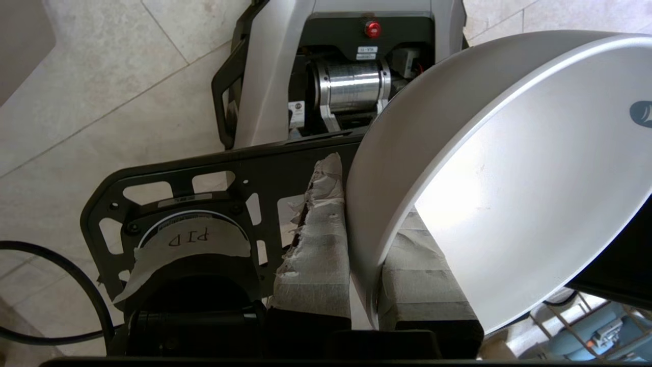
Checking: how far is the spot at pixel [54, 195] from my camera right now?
In this image, the depth of the spot at pixel [54, 195] is roughly 838 mm.
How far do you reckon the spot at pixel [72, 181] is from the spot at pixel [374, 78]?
distance from the spot at pixel [72, 181] to the spot at pixel [374, 78] is roughly 789 mm
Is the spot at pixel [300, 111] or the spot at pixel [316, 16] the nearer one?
In the depth comparison of the spot at pixel [300, 111] and the spot at pixel [316, 16], the closer one is the spot at pixel [316, 16].
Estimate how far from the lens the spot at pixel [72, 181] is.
The camera is separated from the spot at pixel [72, 181] by 833 mm.
